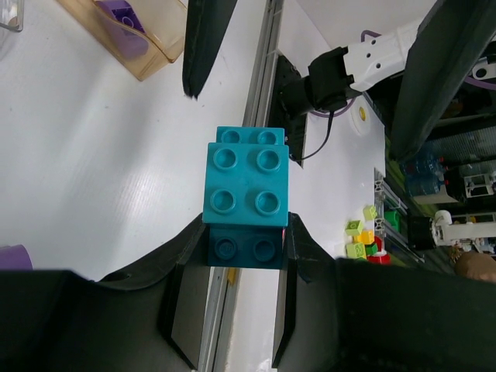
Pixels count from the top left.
From the purple lego at <132, 46> to the cyan lego at <246, 178>: what is the 3D move in camera-relative left/right, up/down and forward/back?
A: right: 5 inches, then up: 6 inches, then back: 8 inches
B: left: 5 inches, then down: 6 inches, then back: 8 inches
C: left: 5 inches, then up: 6 inches, then back: 8 inches
D: right: 5 inches, then down: 6 inches, then back: 8 inches
Answer:
D: right: 5 inches, then down: 6 inches, then back: 8 inches
The gripper's maximum opening is 0.6 inches. Is the cyan lego at <246, 178> narrow enough to go between the fingers?
A: No
B: Yes
Answer:
A: No
